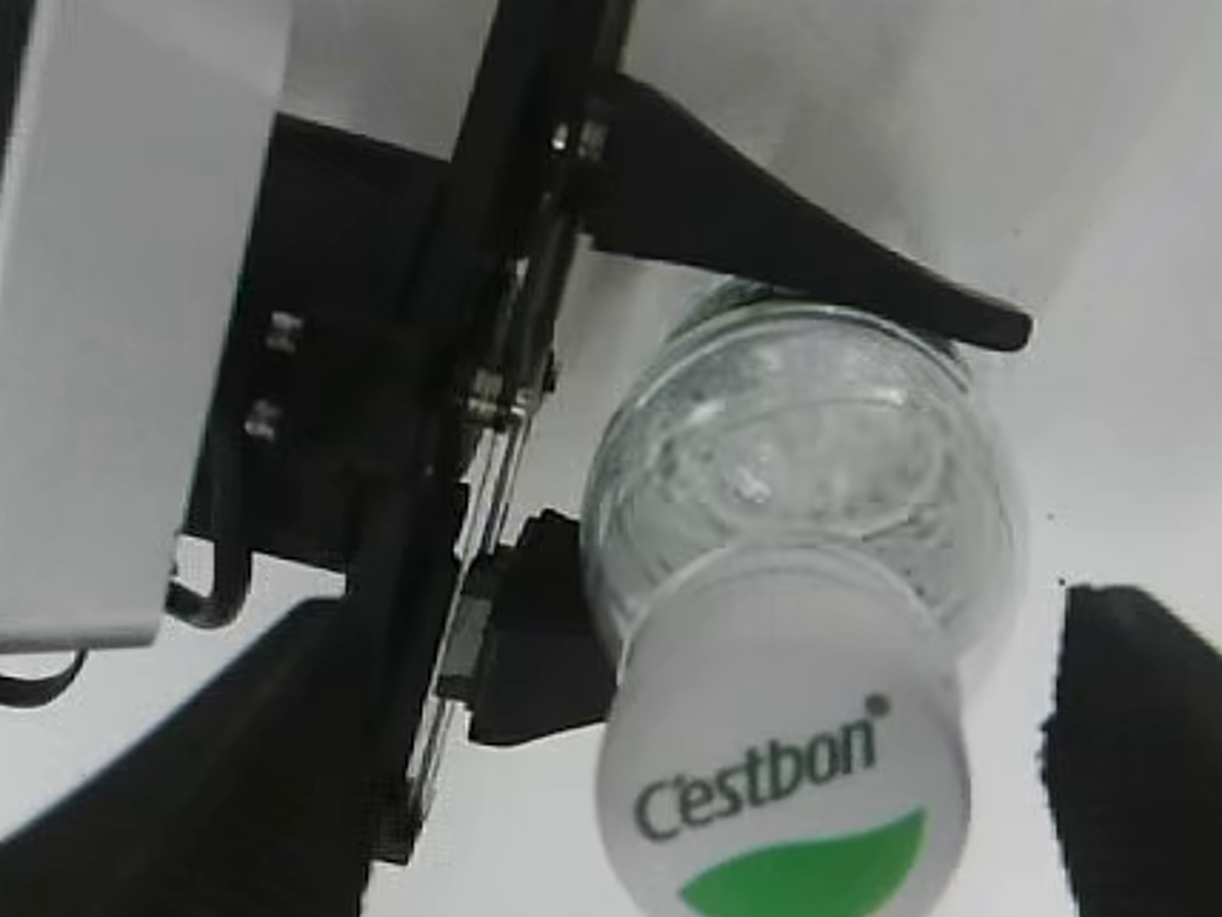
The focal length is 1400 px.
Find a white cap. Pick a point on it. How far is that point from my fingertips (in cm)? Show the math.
Where the fingertips would meet: pixel (718, 698), depth ≈ 12.1 cm
White cap: pixel (786, 787), depth ≈ 12.2 cm
Forward = object depth − fingertip depth = 12.2 − 12.1 = 0.1 cm
Right of the fingertips ≈ 0.6 cm
Down from the fingertips ≈ 0.8 cm
Total distance = √(forward² + right² + down²) = √(0.1² + 0.6² + 0.8²) = 1.0 cm
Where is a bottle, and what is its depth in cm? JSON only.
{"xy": [829, 584], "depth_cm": 12.6}
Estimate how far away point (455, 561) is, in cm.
24.4
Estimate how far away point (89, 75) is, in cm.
13.9
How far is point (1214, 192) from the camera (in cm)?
29.4
